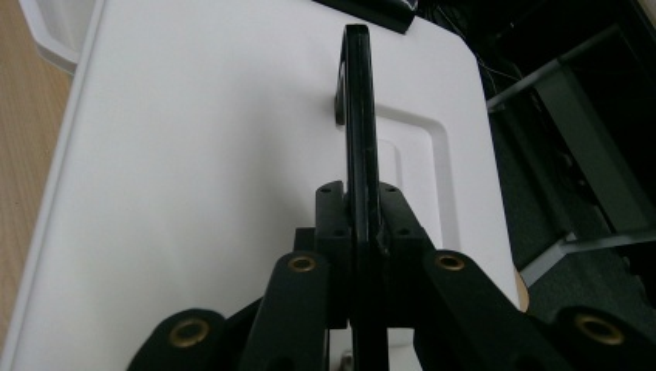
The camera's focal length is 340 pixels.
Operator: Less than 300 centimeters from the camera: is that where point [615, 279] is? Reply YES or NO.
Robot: YES
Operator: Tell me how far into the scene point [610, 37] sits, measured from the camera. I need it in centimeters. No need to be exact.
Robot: The camera is 118 centimeters from point [610, 37].
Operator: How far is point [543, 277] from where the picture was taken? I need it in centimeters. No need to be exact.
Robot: 137 centimeters or so.
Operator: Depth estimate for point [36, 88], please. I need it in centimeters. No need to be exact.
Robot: It's roughly 27 centimeters from the lens.
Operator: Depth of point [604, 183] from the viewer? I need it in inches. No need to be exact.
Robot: The depth is 52 inches.
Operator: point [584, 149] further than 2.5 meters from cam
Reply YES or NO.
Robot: NO
